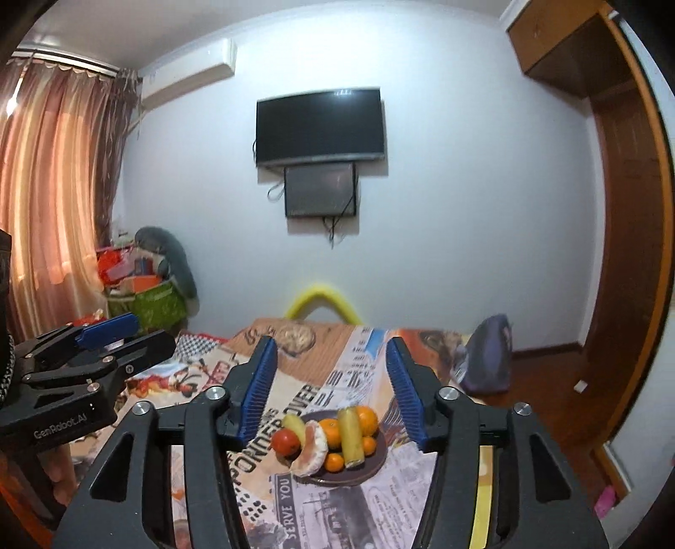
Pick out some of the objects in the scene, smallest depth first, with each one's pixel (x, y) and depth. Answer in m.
1. peeled pomelo segment: [314, 453], 0.348 m
2. orange fruit: [334, 462], 0.354 m
3. dark round plate: [372, 464], 0.364 m
4. orange fruit: [369, 443], 0.391 m
5. orange fruit: [330, 426], 0.420 m
6. orange fruit: [368, 421], 0.423 m
7. black flat screen television: [346, 125], 1.243 m
8. pink object: [126, 266], 1.352 m
9. green bag: [161, 306], 1.451 m
10. yellow curved chair back: [325, 292], 1.534 m

